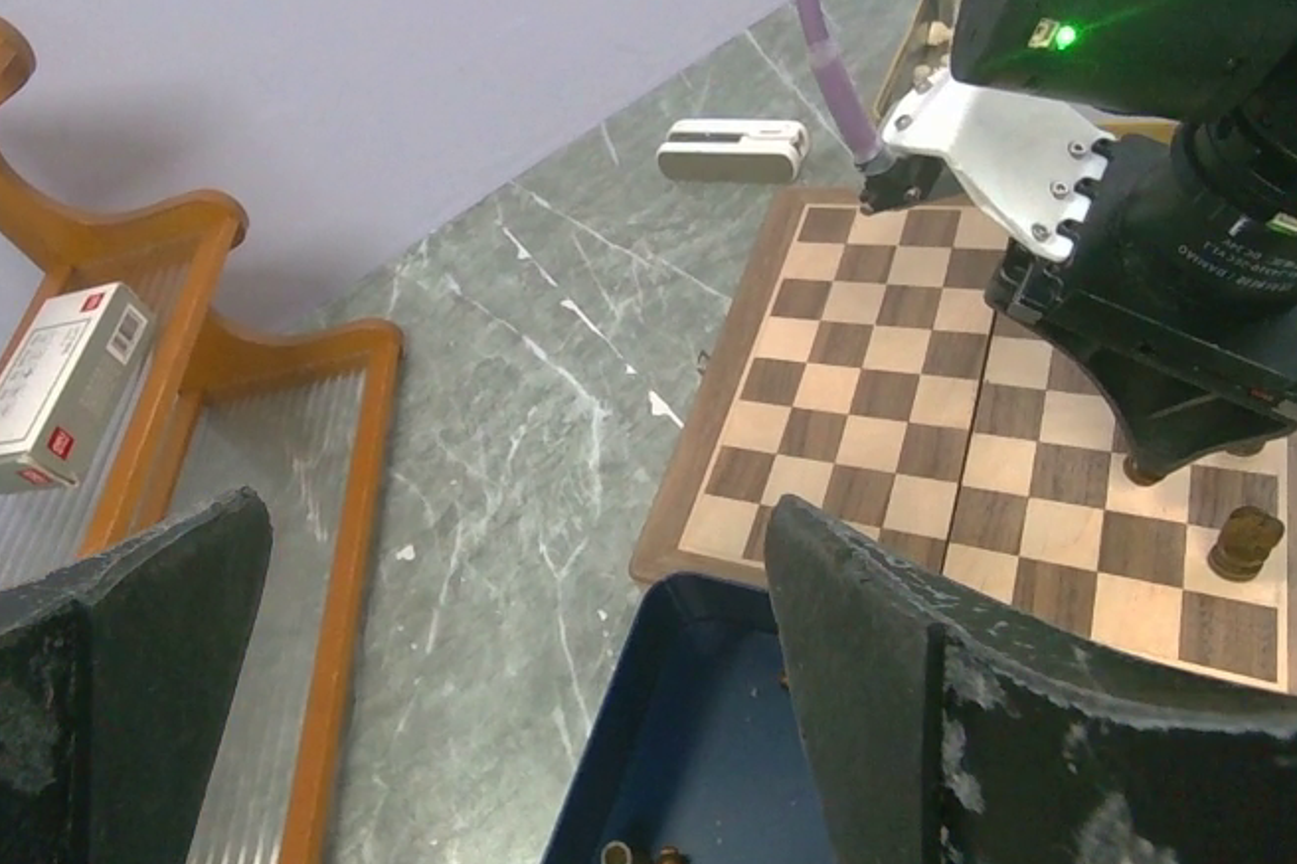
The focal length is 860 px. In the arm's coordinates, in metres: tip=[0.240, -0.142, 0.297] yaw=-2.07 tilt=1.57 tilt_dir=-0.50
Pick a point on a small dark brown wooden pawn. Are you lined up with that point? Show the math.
Small dark brown wooden pawn: at (1252, 532)
Spot straight below the gripper: (759, 852)
Gap right in the picture ~ 0.205 m
Gap up in the picture ~ 0.082 m
Picture right, in the arm's axes = (cos(yaw), sin(yaw)) = (cos(-2.07), sin(-2.07)) = (-0.479, -0.878)
Picture up, in the arm's axes = (-sin(yaw), cos(yaw)) = (0.878, -0.479)
Move = gap right * picture right + gap up * picture up = 0.205 * (-0.479, -0.878) + 0.082 * (0.878, -0.479) = (-0.026, -0.219) m
Goal = tip + move = (0.240, -0.142) + (-0.026, -0.219) = (0.214, -0.361) m
Length of the move = sqrt((-0.026)**2 + (-0.219)**2) = 0.221 m
Lined up (within 0.02 m)? 0.221 >= 0.02, so no
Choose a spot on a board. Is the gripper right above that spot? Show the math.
Board: at (886, 406)
Spot straight below the gripper: (759, 852)
Gap right in the picture ~ 0.098 m
Gap up in the picture ~ 0.196 m
Picture right, in the arm's axes = (cos(yaw), sin(yaw)) = (cos(-2.07), sin(-2.07)) = (-0.479, -0.878)
Picture up, in the arm's axes = (-sin(yaw), cos(yaw)) = (0.878, -0.479)
Move = gap right * picture right + gap up * picture up = 0.098 * (-0.479, -0.878) + 0.196 * (0.878, -0.479) = (0.125, -0.180) m
Goal = tip + move = (0.240, -0.142) + (0.125, -0.180) = (0.365, -0.322) m
Length of the move = sqrt(0.125**2 + (-0.180)**2) = 0.219 m
Lined up (within 0.02 m)? 0.219 >= 0.02, so no
